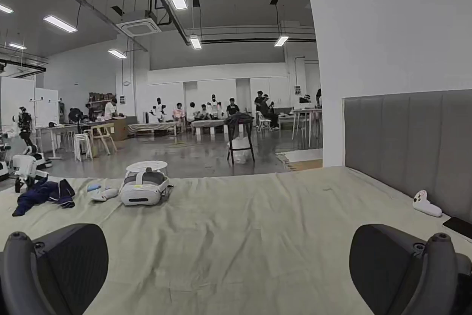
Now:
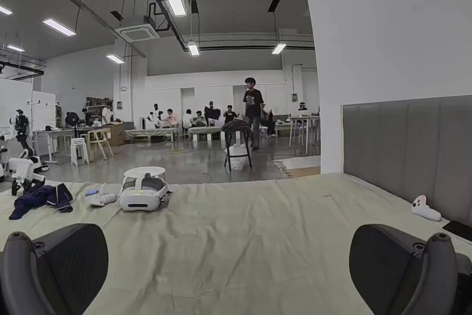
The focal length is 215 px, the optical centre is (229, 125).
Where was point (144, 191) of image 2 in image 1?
[144, 185]
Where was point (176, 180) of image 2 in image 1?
[178, 174]
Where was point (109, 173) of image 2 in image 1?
[113, 168]
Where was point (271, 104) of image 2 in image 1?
[274, 97]
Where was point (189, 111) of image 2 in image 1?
[192, 105]
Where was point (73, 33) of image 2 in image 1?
[75, 29]
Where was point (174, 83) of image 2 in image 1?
[177, 77]
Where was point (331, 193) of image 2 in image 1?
[331, 187]
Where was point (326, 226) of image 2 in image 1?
[325, 221]
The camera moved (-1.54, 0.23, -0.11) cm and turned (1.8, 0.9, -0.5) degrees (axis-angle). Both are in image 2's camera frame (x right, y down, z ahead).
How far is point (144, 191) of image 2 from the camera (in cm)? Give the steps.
Match in image 1: (144, 185)
Lens distortion: too large to triangulate
Depth by eye ≈ 73.9 cm
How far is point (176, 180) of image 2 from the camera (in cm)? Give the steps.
Match in image 1: (178, 174)
Lens distortion: small
Corrected for the turn = (178, 174) rotated by (-1.8, -0.9, 0.5) degrees = (174, 181)
Parallax in x = 174 - 176 = -2 px, too small to triangulate
Depth by eye ≈ 289.3 cm
